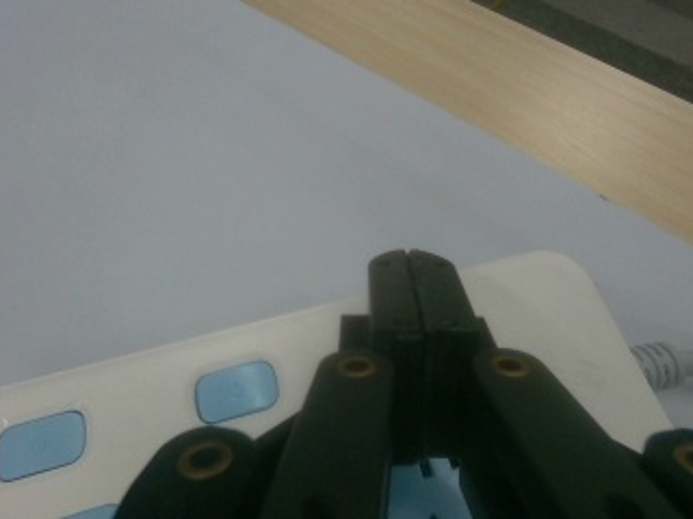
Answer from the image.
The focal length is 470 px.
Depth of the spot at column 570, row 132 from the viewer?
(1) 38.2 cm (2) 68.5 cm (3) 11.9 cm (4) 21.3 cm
4

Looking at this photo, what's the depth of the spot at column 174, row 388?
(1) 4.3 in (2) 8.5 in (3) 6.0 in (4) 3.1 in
1

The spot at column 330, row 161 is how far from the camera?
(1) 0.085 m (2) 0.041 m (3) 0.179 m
3

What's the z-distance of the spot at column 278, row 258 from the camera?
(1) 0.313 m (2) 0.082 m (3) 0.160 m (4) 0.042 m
3

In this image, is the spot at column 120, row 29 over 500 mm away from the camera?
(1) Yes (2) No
2

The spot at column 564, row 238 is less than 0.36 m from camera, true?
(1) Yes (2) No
1

